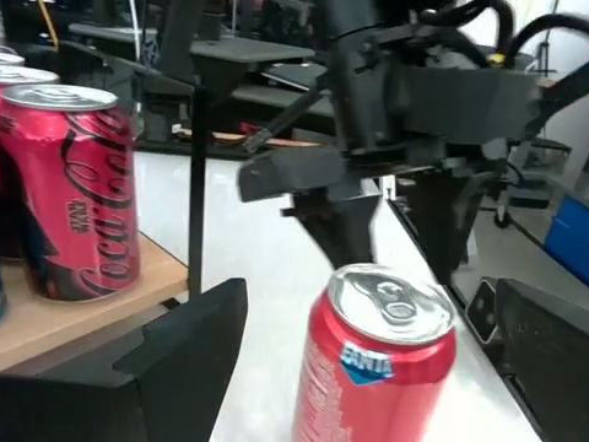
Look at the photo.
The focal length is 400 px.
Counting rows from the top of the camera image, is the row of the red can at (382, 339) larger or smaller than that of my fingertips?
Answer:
Larger
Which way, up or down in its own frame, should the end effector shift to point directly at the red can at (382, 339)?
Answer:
Down
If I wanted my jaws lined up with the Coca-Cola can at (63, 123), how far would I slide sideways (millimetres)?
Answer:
Left 148 millimetres
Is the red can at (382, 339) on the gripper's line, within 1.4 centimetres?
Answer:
No
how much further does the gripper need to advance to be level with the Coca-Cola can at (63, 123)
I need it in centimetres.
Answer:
10.9 centimetres
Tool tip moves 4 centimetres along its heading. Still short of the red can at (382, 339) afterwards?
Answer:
No
